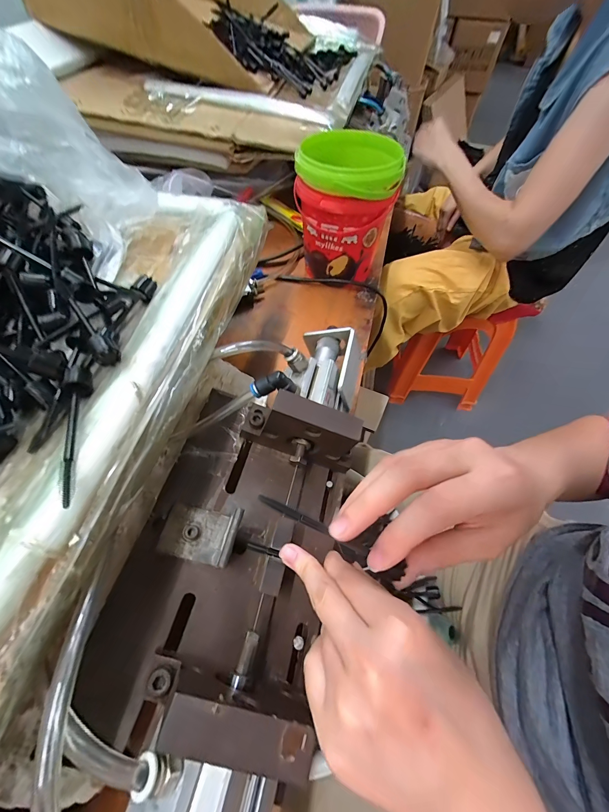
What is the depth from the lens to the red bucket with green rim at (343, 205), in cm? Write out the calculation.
Opposite edges: (350, 129), (350, 280)
Real size parallel to the image plane ≈ 21.8 cm
Size in the image = 280 - 129 = 151 px
Focal length ≈ 300 px
Depth = focal length · real size / size in the image = 300 · 21.8 / 151 = 43.3 cm
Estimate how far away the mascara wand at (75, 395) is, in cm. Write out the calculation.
Opposite edges: (74, 363), (68, 507)
Real size parallel to the image plane ≈ 7.8 cm
Size in the image = √((74 - 68)² + (507 - 363)²) = 144 px
Depth = focal length · real size / size in the image = 300 · 7.8 / 144 = 16.2 cm
